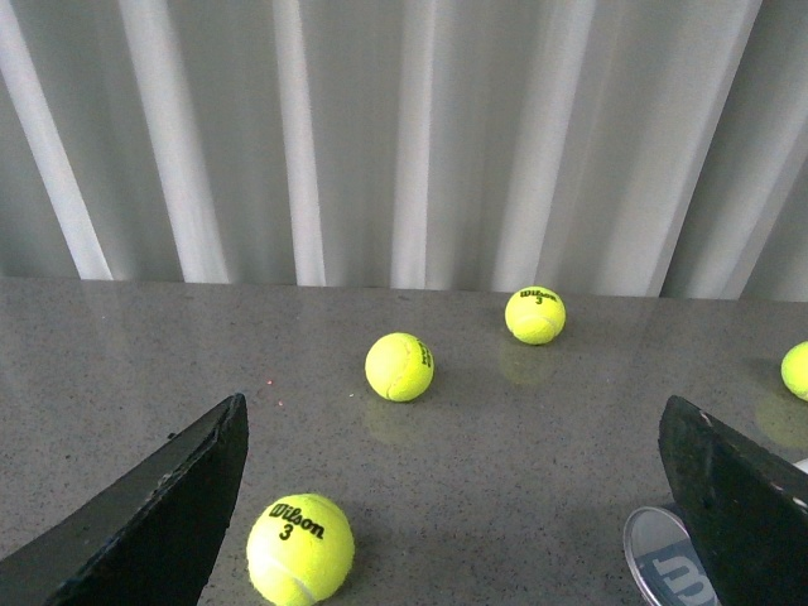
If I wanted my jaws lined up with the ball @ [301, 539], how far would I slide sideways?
7.2 centimetres to the left or so.
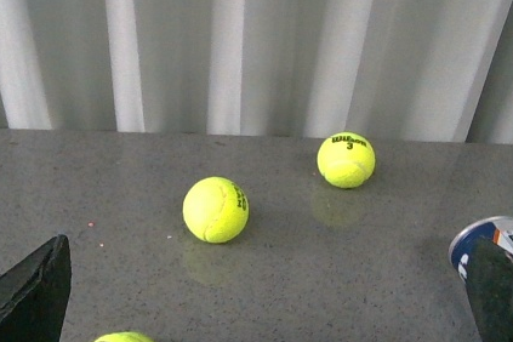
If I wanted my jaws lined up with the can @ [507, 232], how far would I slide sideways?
23.1 centimetres to the right or so.
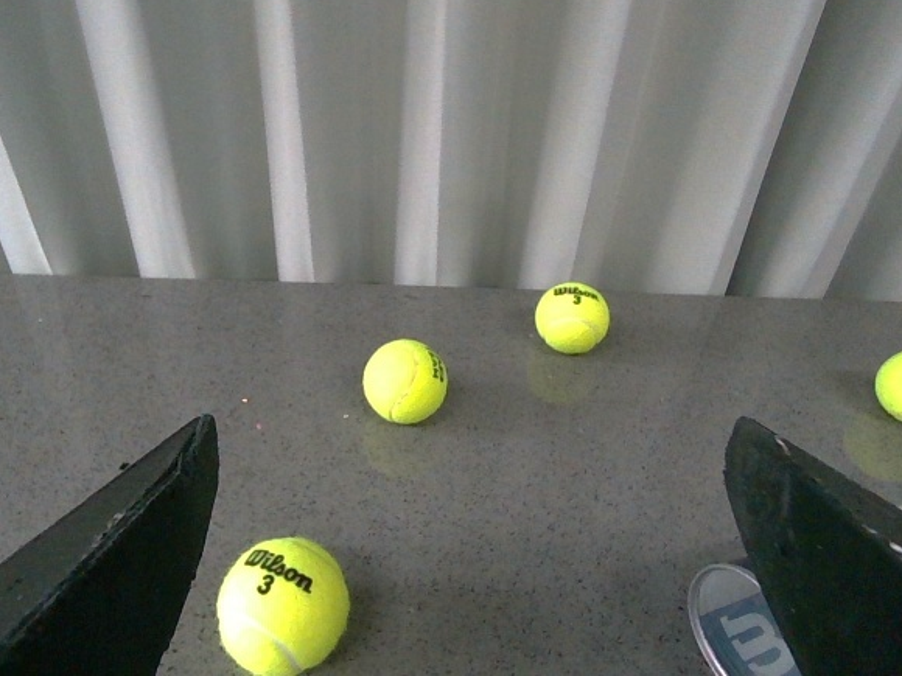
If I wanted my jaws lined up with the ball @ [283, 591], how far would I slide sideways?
7.2 centimetres to the left or so.
